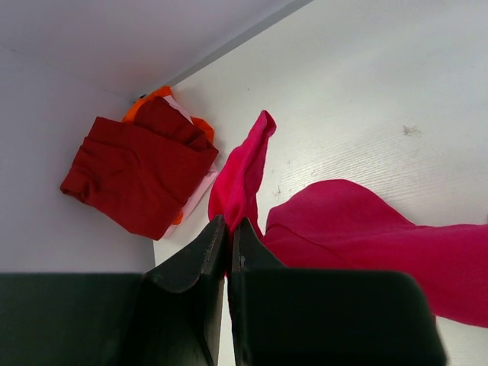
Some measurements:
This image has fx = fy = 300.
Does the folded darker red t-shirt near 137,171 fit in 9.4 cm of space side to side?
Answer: Nope
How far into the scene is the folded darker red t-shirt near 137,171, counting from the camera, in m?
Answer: 0.486 m
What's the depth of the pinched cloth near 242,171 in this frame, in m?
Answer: 0.146 m
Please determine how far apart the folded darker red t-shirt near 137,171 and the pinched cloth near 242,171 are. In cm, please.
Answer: 38.1 cm
